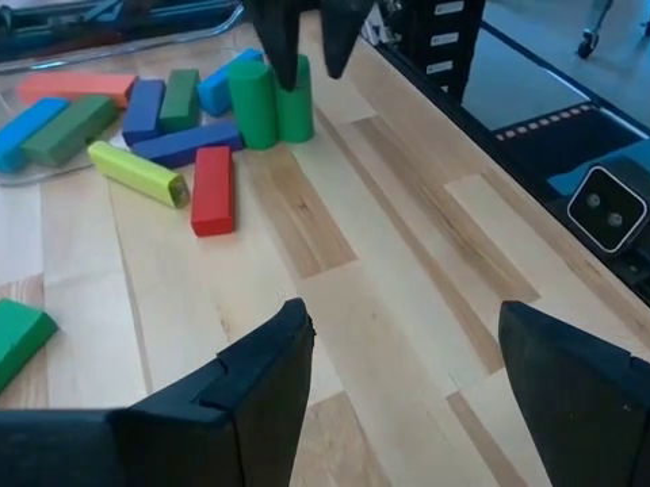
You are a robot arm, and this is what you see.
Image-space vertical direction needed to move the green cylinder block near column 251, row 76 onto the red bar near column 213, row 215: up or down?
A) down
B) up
A) down
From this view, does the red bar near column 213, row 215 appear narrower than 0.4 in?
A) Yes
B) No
B) No
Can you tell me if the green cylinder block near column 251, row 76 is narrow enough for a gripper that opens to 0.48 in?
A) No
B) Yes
A) No
